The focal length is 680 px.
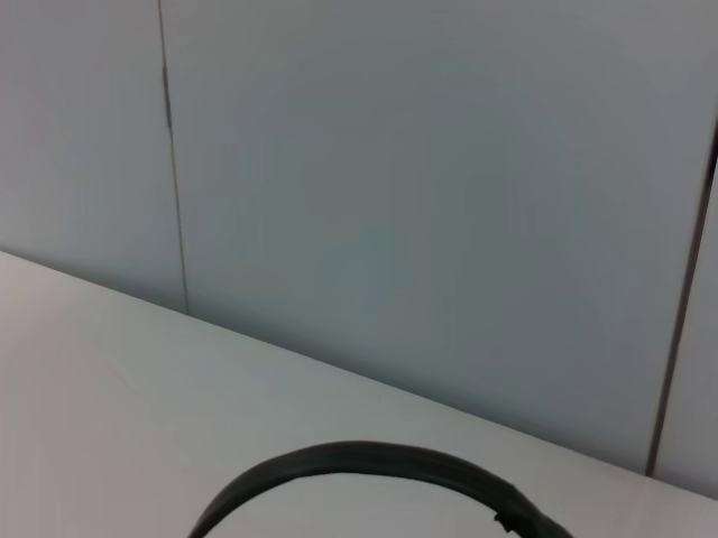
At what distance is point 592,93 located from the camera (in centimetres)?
35.8

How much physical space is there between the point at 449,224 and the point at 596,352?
117mm

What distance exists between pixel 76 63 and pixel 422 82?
33.0cm

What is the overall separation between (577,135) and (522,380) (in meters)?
0.159

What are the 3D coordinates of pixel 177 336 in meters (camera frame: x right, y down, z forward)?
(-0.152, 0.053, 0.549)

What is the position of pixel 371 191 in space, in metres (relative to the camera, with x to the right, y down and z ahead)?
(0.003, -0.054, 0.456)

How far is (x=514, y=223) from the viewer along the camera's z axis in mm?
405

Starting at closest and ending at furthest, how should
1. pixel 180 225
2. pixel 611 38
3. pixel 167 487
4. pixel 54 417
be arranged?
pixel 611 38, pixel 167 487, pixel 54 417, pixel 180 225

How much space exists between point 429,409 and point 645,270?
6.63 inches

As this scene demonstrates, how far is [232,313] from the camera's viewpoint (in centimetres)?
57.1

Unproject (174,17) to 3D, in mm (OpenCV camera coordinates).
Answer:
(-142, -187, 505)

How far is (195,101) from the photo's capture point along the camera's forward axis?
0.520 metres

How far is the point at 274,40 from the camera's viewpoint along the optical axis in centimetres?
46.2

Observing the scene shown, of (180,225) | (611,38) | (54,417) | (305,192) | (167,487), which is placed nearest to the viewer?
(611,38)

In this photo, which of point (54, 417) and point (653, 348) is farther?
point (54, 417)

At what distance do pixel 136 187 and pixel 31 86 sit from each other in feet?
0.472

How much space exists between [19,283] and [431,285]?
0.419m

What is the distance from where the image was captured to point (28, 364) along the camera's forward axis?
50.2 cm

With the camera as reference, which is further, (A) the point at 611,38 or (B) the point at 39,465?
(B) the point at 39,465

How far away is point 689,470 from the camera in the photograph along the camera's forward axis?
0.392 meters

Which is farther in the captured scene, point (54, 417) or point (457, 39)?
point (54, 417)

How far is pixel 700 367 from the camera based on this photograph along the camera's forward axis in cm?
37.0

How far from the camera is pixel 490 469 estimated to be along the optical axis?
40.2 centimetres
